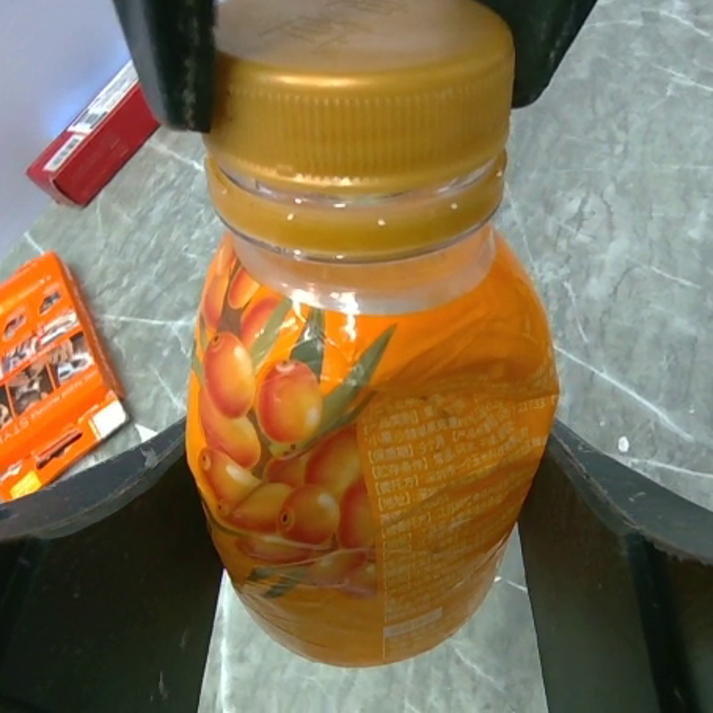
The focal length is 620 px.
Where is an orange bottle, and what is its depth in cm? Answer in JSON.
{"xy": [374, 387], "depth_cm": 8.0}
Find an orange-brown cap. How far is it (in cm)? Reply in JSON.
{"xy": [365, 88], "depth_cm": 6.0}
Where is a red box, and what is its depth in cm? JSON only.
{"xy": [117, 123], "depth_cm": 58.0}
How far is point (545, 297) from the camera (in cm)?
37.2
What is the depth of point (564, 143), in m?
0.440
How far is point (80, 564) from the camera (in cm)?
7.1
